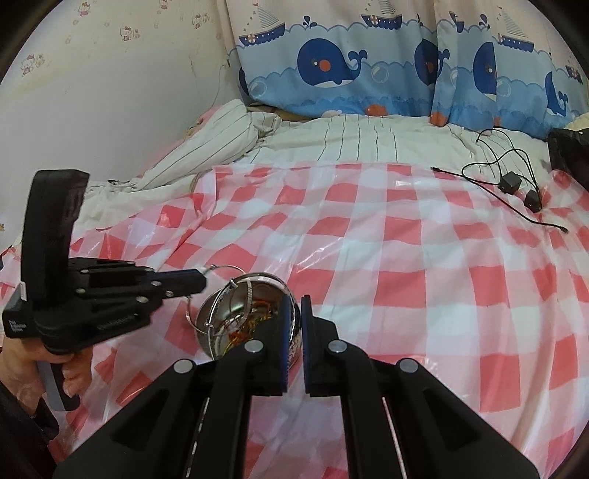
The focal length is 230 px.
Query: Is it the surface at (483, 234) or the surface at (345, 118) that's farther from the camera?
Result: the surface at (345, 118)
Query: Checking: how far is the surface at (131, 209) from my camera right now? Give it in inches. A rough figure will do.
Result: around 18 inches
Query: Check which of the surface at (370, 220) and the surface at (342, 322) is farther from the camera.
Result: the surface at (370, 220)
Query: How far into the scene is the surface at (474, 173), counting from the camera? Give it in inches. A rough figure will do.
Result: around 16 inches
